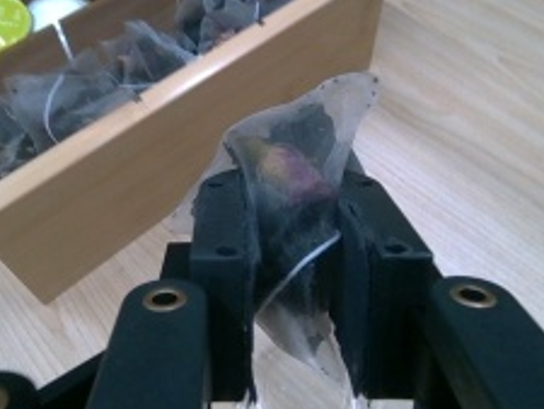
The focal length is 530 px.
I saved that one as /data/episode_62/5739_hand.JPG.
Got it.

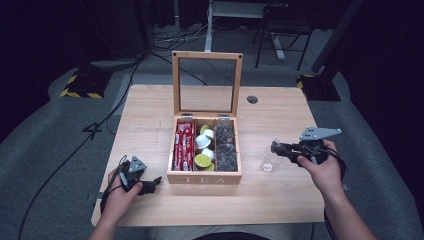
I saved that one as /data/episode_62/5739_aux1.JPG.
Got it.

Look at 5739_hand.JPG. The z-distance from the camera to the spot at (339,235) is 0.093 m.
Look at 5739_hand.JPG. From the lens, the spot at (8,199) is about 0.186 m away.
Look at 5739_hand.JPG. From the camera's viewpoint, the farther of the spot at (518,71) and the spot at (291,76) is the spot at (518,71).
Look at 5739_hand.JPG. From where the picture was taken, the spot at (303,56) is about 0.263 m away.
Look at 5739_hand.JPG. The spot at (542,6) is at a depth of 0.356 m.
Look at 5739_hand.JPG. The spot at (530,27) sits 0.344 m from the camera.
